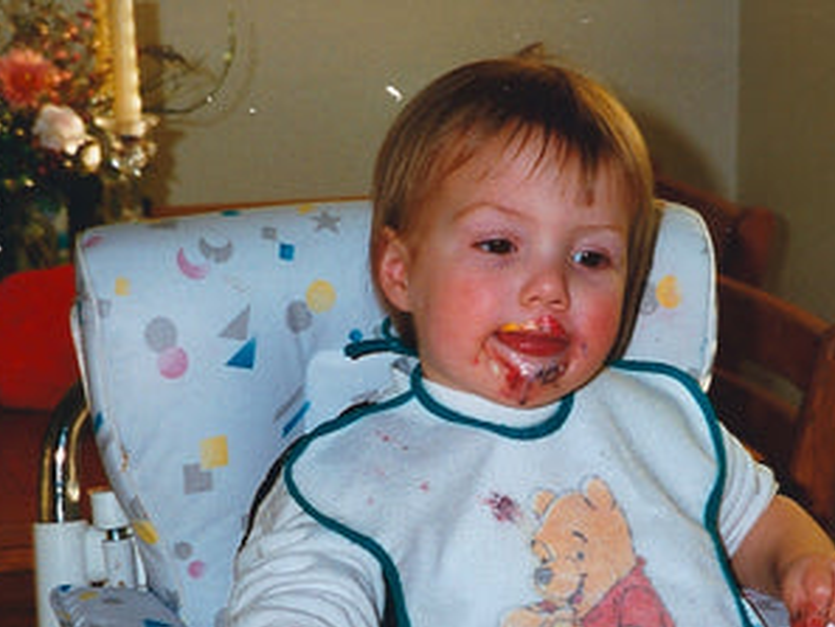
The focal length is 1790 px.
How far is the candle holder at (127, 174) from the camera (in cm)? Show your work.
Endpoints: (141, 117), (134, 220)
Real size ≈ 13.1 cm
Size in pixels = √((141 - 134)² + (220 - 117)²) = 103 px
Distance from the camera = focal length × real size / size in pixels = 1790 × 13.1 / 103 = 227.7 cm
